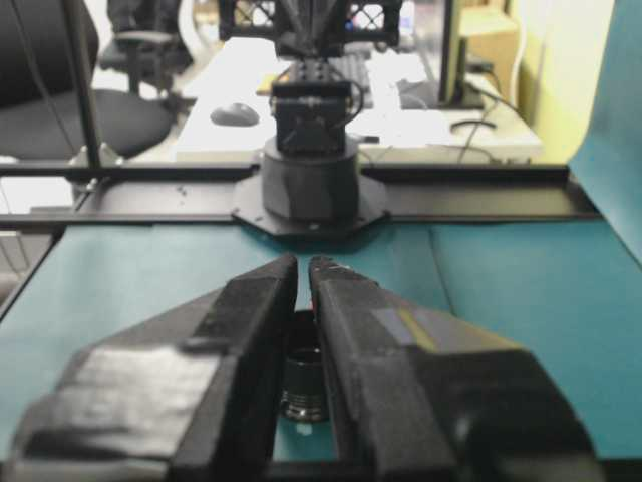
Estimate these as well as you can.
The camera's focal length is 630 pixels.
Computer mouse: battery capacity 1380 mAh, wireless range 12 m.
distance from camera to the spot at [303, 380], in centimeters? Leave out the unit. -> 48
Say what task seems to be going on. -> The gripper seems to be lined up with a small black cylindrical object, perhaps to pick it up or put something in it, but the exact task isn't clear.
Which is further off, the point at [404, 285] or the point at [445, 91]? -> point at [445, 91]
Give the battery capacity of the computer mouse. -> 1380 mAh
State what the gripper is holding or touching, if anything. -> The gripper doesn't clearly hold anything, though a small black cylindrical object is visible just beyond its fingers.
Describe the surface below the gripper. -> It is a flat teal surface with a dark metal rail along its far edge.
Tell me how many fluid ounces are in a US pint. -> There are 16 US fluid ounces in a US pint.
